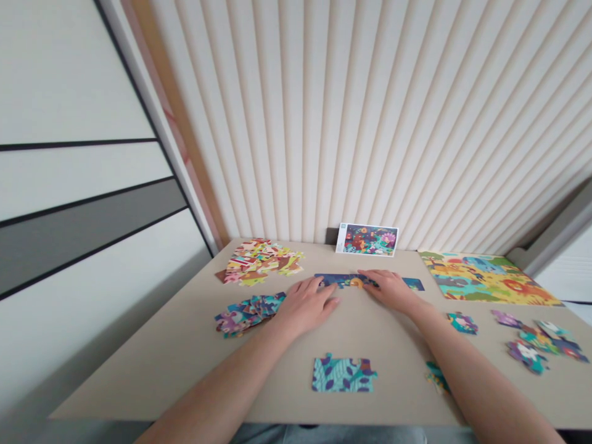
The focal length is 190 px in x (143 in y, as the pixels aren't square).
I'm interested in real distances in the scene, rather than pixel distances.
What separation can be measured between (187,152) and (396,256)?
2.102 ft

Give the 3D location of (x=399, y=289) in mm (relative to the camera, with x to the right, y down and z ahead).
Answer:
(205, 180, 343)

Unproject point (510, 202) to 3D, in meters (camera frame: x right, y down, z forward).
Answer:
(0.567, -0.071, 0.390)

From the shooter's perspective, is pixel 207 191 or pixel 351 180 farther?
pixel 351 180

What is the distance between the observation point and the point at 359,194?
115.8 centimetres

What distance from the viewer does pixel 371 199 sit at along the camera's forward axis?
1.137 meters

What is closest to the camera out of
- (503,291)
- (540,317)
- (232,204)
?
(540,317)

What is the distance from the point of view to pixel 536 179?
0.339 metres

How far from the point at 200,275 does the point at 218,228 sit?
19.8cm

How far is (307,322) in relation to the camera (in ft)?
1.093

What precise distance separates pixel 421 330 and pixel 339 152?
1072 millimetres

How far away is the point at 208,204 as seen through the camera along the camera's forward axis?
59.3cm

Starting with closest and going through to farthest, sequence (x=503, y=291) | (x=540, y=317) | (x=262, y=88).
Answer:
(x=540, y=317) < (x=503, y=291) < (x=262, y=88)

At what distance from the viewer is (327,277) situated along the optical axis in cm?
46.7

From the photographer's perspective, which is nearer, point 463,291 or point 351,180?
point 463,291

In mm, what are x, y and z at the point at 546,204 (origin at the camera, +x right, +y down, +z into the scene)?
(657, -63, 362)

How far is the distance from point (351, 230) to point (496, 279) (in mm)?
443

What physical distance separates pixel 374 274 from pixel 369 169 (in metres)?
0.899

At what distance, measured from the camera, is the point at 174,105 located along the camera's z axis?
435mm

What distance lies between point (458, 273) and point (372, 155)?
881 mm

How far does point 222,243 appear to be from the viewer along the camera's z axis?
2.257 ft

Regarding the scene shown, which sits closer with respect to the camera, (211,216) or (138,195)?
(138,195)

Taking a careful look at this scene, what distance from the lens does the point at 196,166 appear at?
0.524 meters
